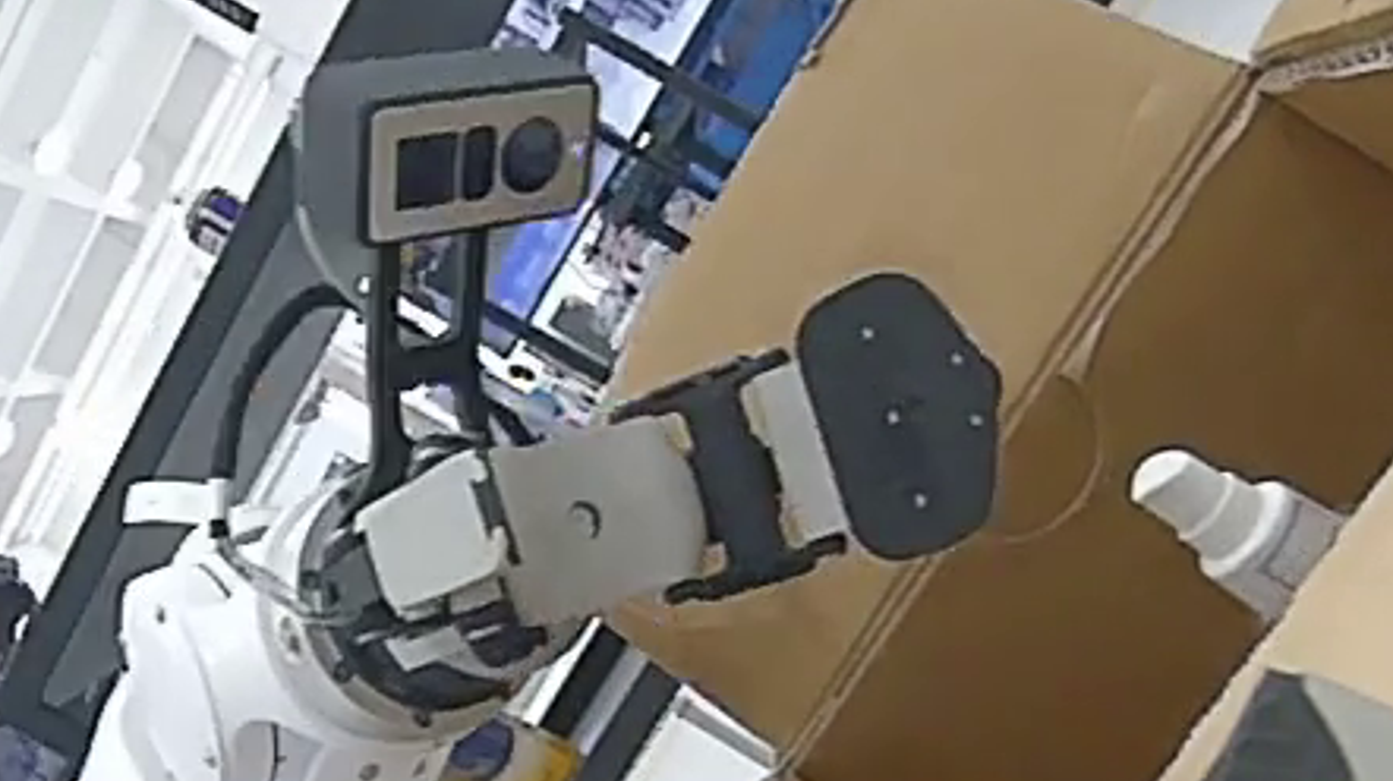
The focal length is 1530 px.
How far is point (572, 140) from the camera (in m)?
0.37
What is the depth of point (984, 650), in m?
0.44
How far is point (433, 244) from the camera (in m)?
0.38
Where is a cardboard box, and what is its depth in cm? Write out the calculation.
Location: (1189, 262)
Opposite edges: (762, 133), (1273, 474)
Apparent size = √((1273 - 762)² + (474 - 133)²) = 614 px
True size ≈ 17.7 cm
Distance = focal length · true size / apparent size = 1530 · 17.7 / 614 = 44.1 cm
